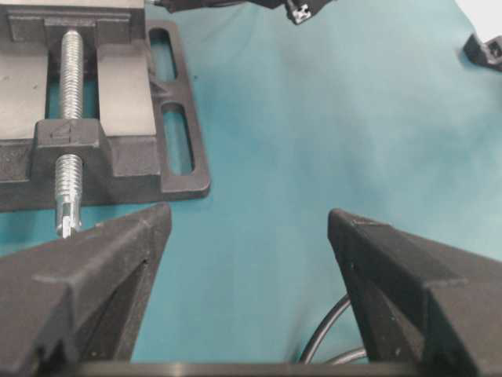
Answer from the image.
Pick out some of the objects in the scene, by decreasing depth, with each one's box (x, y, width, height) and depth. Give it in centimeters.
black plastic part: [464, 34, 38, 37]; 48.9 cm
black metal clamp: [0, 0, 210, 211]; 30.2 cm

